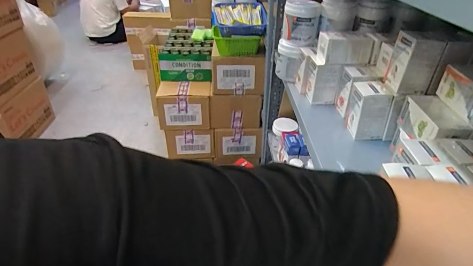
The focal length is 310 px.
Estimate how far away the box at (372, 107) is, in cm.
60.0
